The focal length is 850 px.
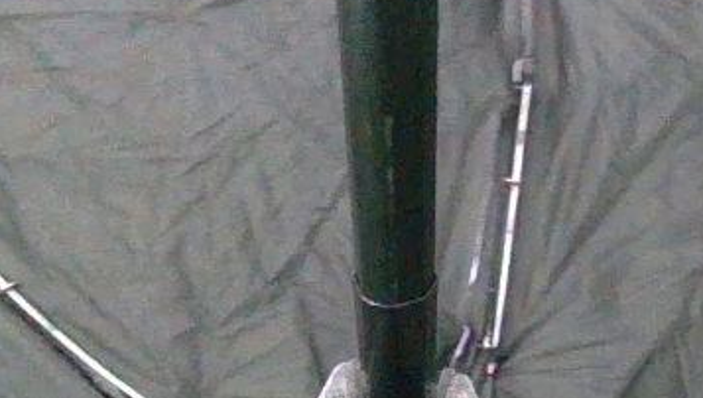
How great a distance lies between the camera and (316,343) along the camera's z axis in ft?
0.955

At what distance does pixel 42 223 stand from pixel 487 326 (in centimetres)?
17.5

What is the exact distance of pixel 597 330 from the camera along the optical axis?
275 mm

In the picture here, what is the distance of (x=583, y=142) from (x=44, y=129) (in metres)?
0.214

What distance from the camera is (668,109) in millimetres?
319

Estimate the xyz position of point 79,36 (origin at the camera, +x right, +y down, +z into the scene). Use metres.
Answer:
(-0.113, -0.067, 0.384)

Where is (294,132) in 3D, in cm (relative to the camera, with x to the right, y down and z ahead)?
(-2.1, -2.5, 34.2)

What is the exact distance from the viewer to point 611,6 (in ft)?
1.156

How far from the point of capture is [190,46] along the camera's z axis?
0.373m

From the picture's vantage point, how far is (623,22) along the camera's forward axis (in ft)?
1.135

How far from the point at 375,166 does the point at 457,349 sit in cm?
20.1

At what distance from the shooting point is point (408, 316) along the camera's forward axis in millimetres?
101

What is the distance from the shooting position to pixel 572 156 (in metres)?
0.317

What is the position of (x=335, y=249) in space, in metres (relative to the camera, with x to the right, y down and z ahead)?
(-0.005, 0.019, 0.311)

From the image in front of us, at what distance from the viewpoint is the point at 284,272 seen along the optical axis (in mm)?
310

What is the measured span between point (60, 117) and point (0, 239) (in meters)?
0.057

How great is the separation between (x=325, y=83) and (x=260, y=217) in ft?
0.214
